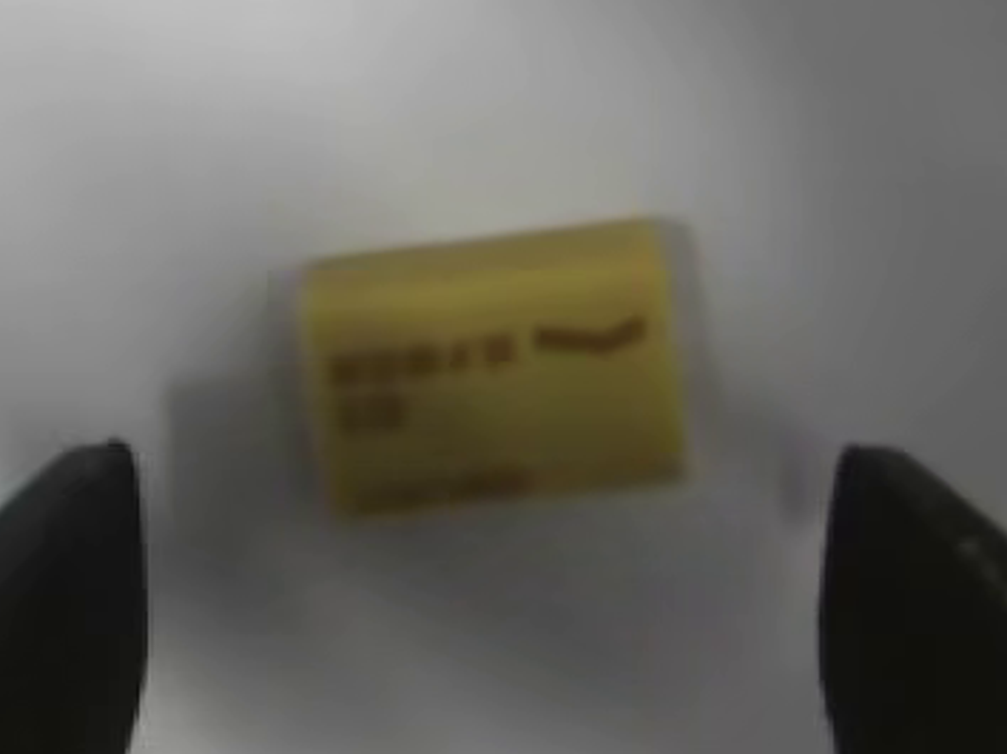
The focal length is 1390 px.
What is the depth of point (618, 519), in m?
0.135
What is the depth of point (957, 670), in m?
0.092
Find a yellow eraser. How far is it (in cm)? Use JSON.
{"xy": [490, 368], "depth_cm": 12.0}
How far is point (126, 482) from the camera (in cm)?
11.3
